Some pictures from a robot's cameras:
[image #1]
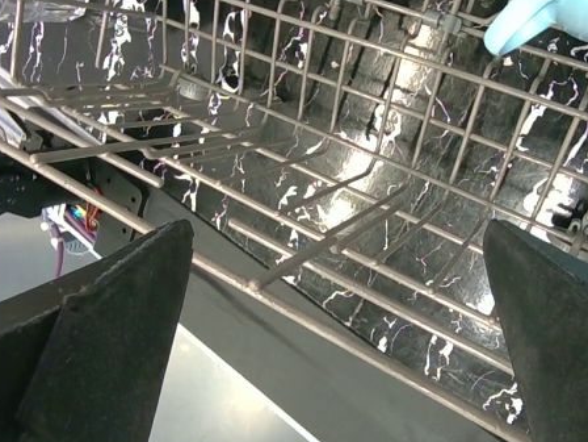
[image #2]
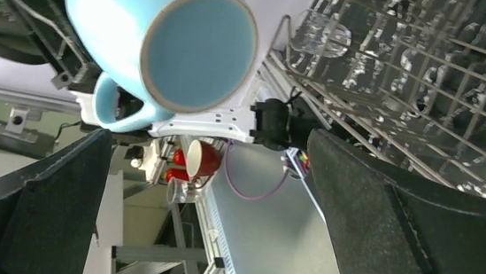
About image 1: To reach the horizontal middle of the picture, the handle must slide left.
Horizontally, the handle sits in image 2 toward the left.
